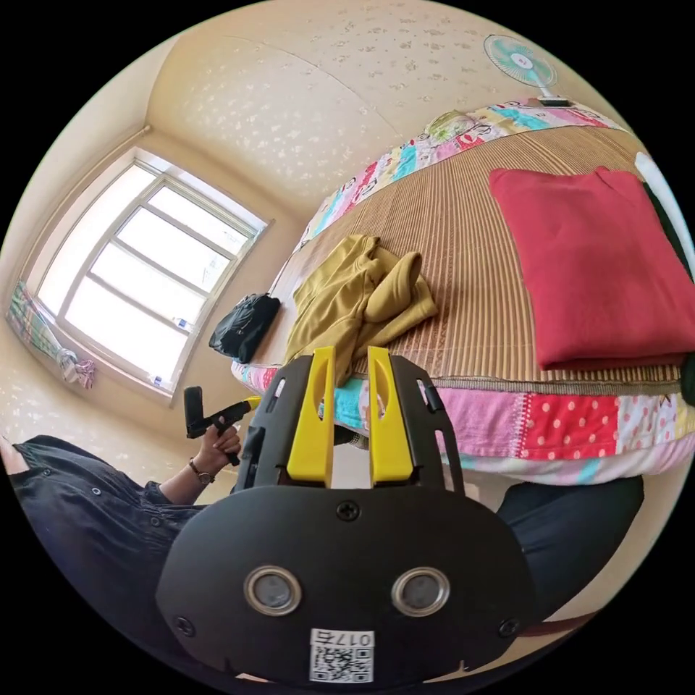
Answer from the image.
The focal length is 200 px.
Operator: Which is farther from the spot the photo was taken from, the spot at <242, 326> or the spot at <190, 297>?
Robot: the spot at <190, 297>
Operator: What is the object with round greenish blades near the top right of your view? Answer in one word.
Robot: Fan
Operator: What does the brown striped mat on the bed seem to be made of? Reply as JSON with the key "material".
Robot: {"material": "bamboo"}
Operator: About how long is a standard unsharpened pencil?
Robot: A standard unsharpened pencil is about 19 centimetres long.
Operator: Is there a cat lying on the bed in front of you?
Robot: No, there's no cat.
